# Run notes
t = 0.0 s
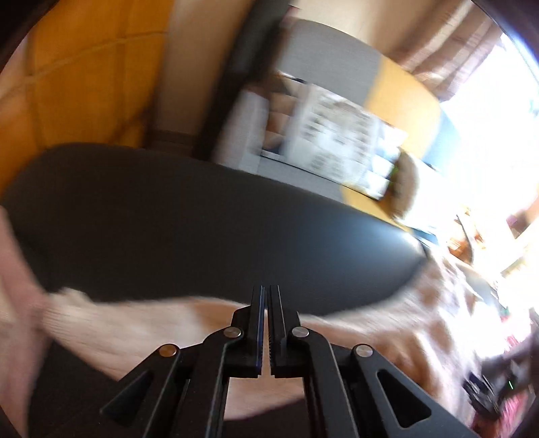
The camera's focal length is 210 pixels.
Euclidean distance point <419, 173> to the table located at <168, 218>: 927 mm
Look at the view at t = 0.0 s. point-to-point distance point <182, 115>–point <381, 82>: 1004 mm
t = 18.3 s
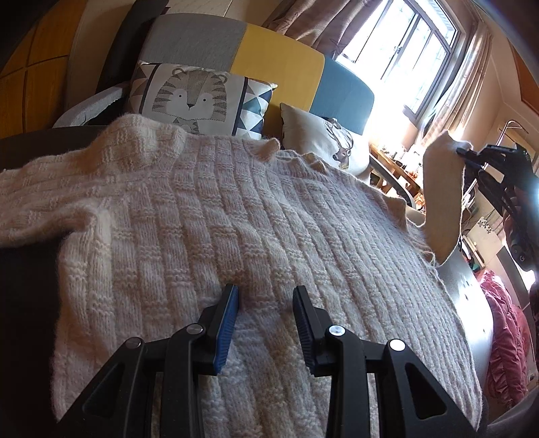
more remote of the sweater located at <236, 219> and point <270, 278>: the sweater located at <236, 219>
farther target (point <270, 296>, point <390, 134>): point <390, 134>
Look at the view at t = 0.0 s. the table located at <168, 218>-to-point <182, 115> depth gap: 733 mm
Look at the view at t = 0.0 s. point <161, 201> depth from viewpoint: 224 mm
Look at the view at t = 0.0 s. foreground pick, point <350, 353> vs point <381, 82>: point <350, 353>
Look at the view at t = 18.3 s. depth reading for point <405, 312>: 160 mm
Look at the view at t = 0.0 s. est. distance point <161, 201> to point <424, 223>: 1014 mm
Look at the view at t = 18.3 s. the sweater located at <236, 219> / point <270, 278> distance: 57 mm
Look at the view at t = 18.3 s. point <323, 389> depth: 89 mm
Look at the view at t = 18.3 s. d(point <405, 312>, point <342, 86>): 1000 mm
